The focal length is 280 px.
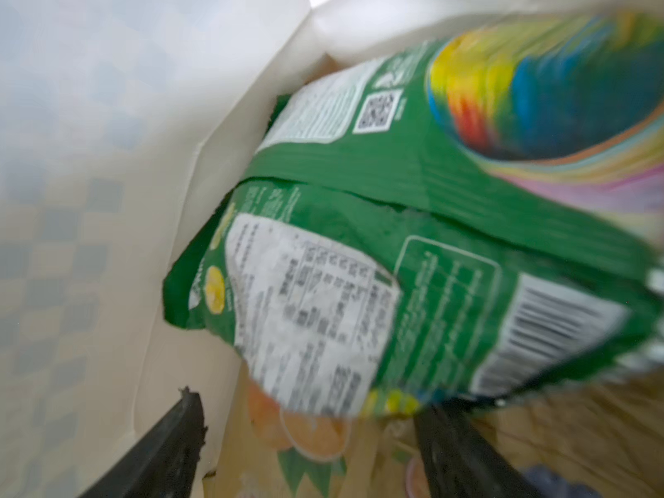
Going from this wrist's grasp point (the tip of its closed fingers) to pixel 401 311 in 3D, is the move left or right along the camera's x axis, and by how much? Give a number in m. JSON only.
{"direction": "right", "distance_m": 0.023}

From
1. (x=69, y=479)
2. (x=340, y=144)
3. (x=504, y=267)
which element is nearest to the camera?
(x=504, y=267)

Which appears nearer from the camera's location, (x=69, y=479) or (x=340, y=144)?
(x=340, y=144)

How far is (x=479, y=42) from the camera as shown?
0.08 m

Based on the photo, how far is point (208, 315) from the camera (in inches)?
3.94

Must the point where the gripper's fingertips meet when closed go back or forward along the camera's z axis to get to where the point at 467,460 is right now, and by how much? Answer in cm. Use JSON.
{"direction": "back", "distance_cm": 2.7}

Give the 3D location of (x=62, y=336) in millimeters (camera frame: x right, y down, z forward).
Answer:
(-101, 31, 98)

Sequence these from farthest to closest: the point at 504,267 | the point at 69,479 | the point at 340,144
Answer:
the point at 69,479 > the point at 340,144 > the point at 504,267

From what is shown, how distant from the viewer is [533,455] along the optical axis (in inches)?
3.73

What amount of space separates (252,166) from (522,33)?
0.279 ft

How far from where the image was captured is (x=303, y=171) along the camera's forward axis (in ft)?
0.27

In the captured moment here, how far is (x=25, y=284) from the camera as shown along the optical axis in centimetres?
8.4

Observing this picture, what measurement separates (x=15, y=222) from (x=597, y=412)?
0.590 ft

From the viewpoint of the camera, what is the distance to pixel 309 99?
0.330 ft

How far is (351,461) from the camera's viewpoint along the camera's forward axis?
11.6 cm

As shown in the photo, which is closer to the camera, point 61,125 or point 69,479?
point 61,125

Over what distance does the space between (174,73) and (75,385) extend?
0.391 ft

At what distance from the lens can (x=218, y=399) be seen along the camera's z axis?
162 mm

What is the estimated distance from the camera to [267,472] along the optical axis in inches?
5.28

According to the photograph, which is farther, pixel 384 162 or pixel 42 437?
pixel 42 437

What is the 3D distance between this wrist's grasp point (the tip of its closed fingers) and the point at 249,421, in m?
0.07

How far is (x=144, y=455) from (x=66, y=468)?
8.6cm

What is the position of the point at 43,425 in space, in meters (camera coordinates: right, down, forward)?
(-0.109, 0.063, 0.098)

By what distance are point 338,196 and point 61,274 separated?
0.10m

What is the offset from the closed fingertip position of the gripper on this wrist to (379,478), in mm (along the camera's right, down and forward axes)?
(26, 33, 16)

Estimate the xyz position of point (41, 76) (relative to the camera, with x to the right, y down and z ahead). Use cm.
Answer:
(-7.5, -4.2, 6.6)

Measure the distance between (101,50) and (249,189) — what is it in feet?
0.17
